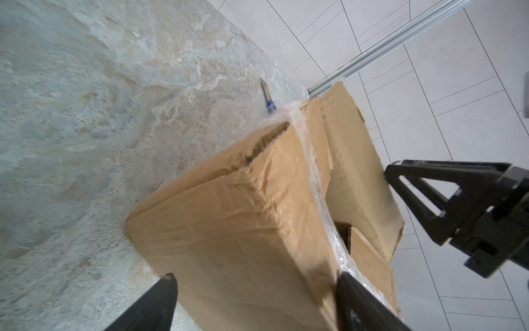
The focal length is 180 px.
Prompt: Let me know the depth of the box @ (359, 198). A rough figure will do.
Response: Judging by eye, the box @ (359, 198) is 179 millimeters from the camera.

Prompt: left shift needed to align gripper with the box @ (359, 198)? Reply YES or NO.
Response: NO

